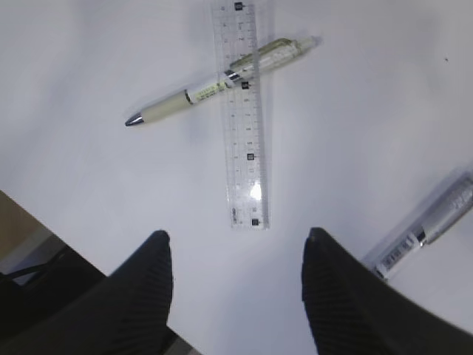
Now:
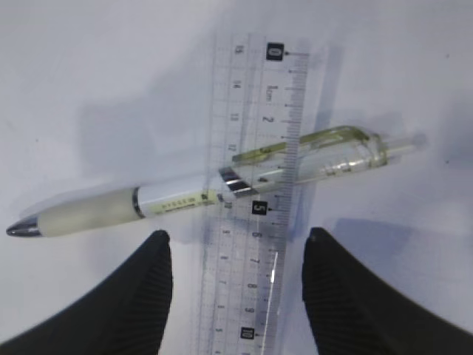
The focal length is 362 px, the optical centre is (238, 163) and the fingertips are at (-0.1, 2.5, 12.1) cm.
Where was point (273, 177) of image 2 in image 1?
[249, 69]
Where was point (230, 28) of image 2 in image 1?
out of view
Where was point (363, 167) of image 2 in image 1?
[291, 57]
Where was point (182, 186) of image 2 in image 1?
[207, 81]
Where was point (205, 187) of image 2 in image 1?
[218, 80]
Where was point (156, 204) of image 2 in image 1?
[196, 93]
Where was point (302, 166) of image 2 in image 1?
[262, 61]
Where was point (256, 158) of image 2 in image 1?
[240, 61]
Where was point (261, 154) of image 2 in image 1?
[241, 59]
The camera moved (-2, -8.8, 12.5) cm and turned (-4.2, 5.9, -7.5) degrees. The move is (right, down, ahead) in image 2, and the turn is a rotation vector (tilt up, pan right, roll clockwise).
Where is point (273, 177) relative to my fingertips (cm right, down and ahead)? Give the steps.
In image 1: (249, 69)
Lens distortion: small
Without the rotation = (249, 69) rotated by (4.2, -5.9, 7.5) degrees = (226, 40)
Disparity in y = 40 - 177 = -137 px
Pixels from centre = 40 - 163 = -123 px
Depth = (focal length * move down - pixels from centre * move ahead) / disparity = (362 * (-8.8) - (-123) * 12.5) / (-137) = (-3185.6 - (-1537.5)) / (-137) = -1648.1 / (-137) = 12.0 cm
Right of the camera = (x - centre x) * depth / focal length = (273 - 238) * 12.0 / 362 = 1.2 cm
Down from the camera = (y - centre y) * depth / focal length = (177 - 163) * 12.0 / 362 = 0.5 cm
From the fingertips = (right, down, depth) - fingertips = (1.2, 0.5, 12.0) - (-0.1, 2.5, 12.1) = (1.3, -2.0, -0.1) cm
Would closing now pinch that exact spot? no
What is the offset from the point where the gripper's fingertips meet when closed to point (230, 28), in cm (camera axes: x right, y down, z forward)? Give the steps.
In image 1: out of view, so can't triangulate
Estimated depth ≈ 12.3 cm
Right of the camera = (x - centre x) * depth / focal length = (230 - 238) * 12.3 / 362 = -0.3 cm
Down from the camera = (y - centre y) * depth / focal length = (28 - 163) * 12.3 / 362 = -4.6 cm
From the fingertips = (right, down, depth) - fingertips = (-0.3, -4.6, 12.3) - (-0.1, 2.5, 12.1) = (-0.2, -7.1, 0.2) cm
Would closing now pinch that exact spot? no
